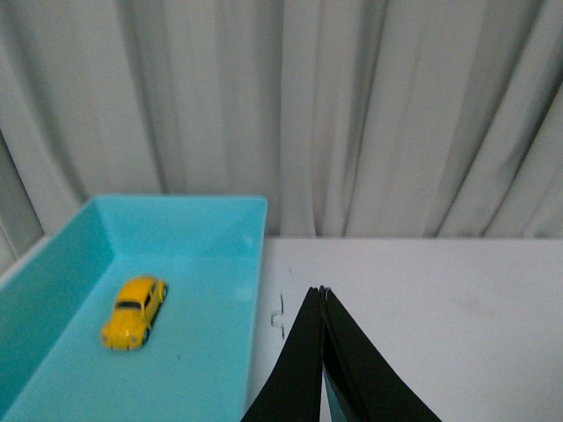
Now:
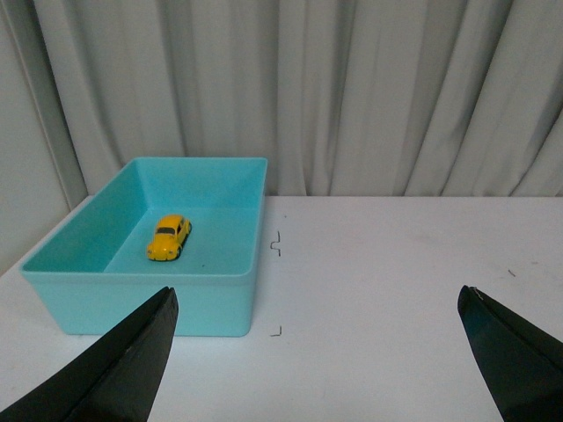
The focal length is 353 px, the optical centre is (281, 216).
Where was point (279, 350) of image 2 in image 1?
hidden
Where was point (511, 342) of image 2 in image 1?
on the gripper
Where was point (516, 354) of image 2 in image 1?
on the gripper
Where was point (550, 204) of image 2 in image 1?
out of view
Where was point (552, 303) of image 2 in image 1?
out of view
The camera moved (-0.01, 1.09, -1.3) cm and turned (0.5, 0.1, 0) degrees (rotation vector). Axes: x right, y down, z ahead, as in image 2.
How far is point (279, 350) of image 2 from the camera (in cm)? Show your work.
Same point in image 1: hidden, so can't triangulate
Estimated depth ≈ 39.4 cm
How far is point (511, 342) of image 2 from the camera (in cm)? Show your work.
Same point in image 1: it moves with the camera, so can't triangulate
Estimated depth ≈ 8.0 cm
